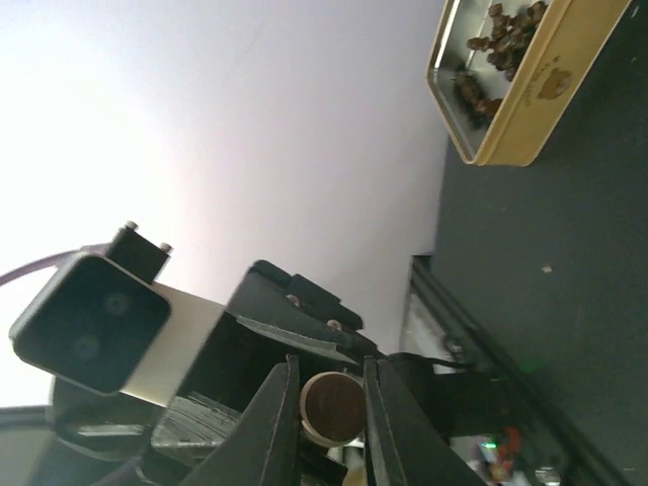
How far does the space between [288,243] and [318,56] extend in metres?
0.291

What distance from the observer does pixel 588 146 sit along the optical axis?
11.97 inches

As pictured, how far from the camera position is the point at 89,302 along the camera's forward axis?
0.143m

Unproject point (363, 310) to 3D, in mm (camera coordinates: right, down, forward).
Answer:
(80, 120, 719)

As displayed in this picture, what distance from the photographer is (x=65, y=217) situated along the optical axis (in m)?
0.611

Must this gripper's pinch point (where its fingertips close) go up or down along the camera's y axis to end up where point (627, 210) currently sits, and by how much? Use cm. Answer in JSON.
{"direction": "up", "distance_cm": 5.7}

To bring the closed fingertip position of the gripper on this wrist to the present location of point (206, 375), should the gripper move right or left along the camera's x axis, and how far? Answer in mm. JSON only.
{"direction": "left", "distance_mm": 46}

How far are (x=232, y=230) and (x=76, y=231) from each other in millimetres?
243

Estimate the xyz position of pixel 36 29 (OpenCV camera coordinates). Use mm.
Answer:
(-380, -288, 526)

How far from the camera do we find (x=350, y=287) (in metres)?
0.704

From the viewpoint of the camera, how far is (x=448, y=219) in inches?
22.10

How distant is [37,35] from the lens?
1.734 feet

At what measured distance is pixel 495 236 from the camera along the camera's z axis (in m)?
0.439

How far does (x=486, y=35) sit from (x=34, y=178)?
64.5cm

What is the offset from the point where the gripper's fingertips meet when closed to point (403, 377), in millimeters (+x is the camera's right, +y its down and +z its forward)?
(77, 94, 284)

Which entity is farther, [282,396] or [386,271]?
[386,271]

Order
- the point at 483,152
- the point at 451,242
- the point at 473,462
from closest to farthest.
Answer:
the point at 483,152 < the point at 473,462 < the point at 451,242

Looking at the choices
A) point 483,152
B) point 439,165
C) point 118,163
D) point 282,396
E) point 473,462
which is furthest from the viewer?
point 439,165

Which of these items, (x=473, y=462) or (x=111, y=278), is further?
(x=473, y=462)

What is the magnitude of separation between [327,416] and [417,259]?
0.630 m

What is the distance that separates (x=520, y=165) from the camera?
0.377 meters

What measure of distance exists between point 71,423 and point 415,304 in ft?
1.809

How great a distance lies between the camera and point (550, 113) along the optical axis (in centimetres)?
33.0

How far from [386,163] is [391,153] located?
1.8 cm

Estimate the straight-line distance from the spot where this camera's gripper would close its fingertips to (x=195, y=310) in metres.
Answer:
0.094

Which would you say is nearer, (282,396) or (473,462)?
(282,396)

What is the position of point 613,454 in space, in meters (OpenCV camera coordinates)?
(0.212, 0.152, 0.284)
